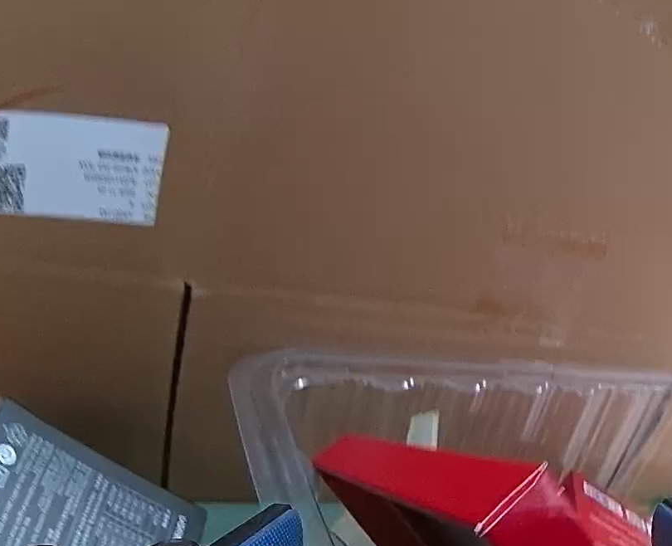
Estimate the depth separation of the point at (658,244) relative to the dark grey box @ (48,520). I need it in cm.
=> ~12.0 centimeters.
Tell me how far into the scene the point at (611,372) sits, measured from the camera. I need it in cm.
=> ~34.8 centimeters.
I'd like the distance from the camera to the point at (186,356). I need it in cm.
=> ~28.0 centimeters.
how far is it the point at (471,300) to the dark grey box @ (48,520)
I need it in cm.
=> ~22.1 centimeters.
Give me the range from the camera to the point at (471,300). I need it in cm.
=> ~30.7 centimeters.
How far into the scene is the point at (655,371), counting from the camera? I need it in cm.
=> ~37.4 centimeters.
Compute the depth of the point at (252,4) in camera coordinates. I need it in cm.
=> ~21.5 centimeters.
